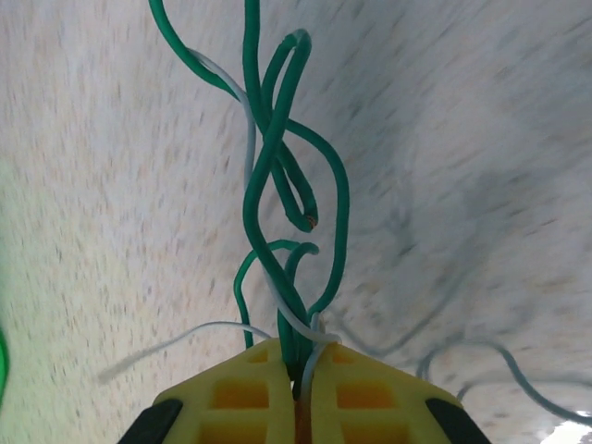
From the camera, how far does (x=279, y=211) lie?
0.150 m

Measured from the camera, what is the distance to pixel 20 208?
24.6 centimetres

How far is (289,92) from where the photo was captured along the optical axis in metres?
0.071

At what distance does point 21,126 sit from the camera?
0.239m

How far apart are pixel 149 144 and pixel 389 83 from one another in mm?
122

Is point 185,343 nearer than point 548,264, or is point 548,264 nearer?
point 548,264

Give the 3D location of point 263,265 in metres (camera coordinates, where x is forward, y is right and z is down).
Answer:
(0.075, -0.007, 0.008)

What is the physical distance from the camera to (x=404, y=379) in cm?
7.0

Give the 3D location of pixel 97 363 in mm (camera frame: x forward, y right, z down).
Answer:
(217, -121, 84)

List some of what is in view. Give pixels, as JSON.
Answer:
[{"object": "cables", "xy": [250, 55]}]

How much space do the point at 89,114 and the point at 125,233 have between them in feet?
0.239

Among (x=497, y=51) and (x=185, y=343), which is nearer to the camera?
(x=497, y=51)

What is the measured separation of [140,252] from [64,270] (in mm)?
74

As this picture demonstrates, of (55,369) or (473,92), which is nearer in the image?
(473,92)

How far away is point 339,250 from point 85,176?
0.534ft

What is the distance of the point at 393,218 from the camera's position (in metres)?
0.129

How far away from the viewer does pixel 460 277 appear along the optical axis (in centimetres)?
12.0

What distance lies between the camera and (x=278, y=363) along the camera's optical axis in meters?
0.077
